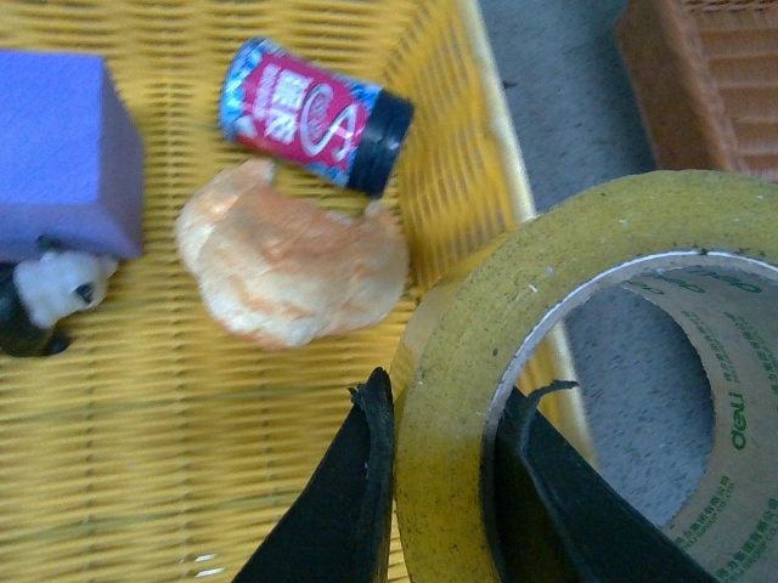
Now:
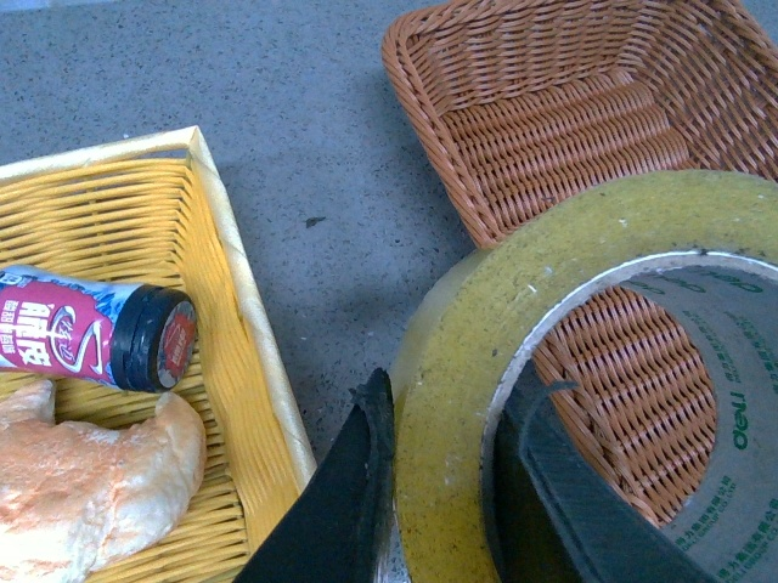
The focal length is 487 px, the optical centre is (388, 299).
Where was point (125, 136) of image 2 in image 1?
out of view
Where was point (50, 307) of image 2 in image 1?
[309, 80]
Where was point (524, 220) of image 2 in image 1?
[705, 133]
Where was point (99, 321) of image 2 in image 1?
[355, 105]
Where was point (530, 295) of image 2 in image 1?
moved
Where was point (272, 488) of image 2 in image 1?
hidden
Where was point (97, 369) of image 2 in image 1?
[338, 155]
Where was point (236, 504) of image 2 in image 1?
hidden
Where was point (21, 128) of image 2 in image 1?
out of view
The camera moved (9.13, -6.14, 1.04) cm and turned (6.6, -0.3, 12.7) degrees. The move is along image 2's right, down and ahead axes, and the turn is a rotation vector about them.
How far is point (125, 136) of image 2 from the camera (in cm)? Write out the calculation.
In image 1: out of view, so can't triangulate
Estimated depth ≈ 30.3 cm
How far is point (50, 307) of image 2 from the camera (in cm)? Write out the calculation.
In image 1: (309, 80)
Lens distortion: small
With the camera's turn undone = (309, 80) rotated by (-6.6, 0.3, -12.7) degrees = (277, 165)
Disparity in x = 277 - 50 = 227 px
Pixels from centre = 277 - 388 = -111 px
Depth = (focal length × move right - pixels from centre × move ahead) / disparity = (487 × 9.13 - (-111) × 1.04) / 227 = (4446.31 - (-115.44)) / 227 = 4561.75 / 227 = 20.1 cm
